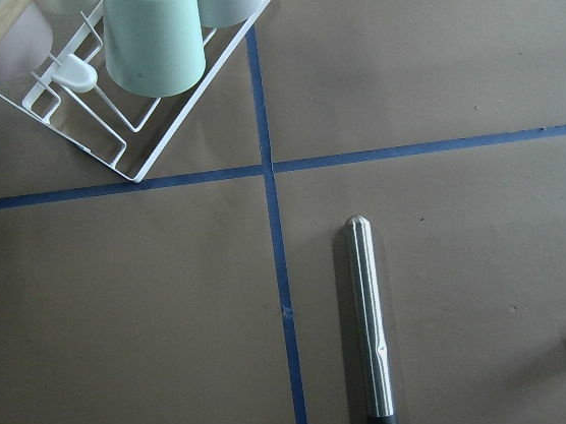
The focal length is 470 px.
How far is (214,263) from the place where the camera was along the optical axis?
0.433m

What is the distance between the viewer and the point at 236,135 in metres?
0.448

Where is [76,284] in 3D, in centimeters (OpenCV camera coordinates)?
(-18.7, 6.6, 43.0)

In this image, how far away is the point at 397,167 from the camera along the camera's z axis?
44.4 centimetres

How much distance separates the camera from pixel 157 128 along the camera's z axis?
447 mm

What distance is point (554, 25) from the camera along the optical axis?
18.14 inches

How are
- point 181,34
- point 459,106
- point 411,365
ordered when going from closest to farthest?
point 181,34 < point 411,365 < point 459,106

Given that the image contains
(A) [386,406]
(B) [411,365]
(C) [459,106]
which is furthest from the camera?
(C) [459,106]

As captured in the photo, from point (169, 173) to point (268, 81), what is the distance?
128 mm

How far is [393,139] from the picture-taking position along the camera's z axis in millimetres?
447

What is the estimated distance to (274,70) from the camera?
1.494 ft

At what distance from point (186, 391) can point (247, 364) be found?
59 millimetres

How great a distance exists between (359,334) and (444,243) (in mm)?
114

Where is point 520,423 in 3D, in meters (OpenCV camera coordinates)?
(0.210, 0.187, 0.415)

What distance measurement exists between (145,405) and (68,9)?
340 millimetres

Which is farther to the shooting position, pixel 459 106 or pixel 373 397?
pixel 459 106

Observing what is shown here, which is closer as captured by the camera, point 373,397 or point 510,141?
point 373,397

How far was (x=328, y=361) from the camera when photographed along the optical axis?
421 mm

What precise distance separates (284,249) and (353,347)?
0.351 feet

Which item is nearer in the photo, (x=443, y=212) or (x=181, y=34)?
(x=181, y=34)

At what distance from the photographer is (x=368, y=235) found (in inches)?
16.46

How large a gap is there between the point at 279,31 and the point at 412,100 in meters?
0.145

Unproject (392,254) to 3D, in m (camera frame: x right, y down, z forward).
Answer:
(0.100, 0.039, 0.433)
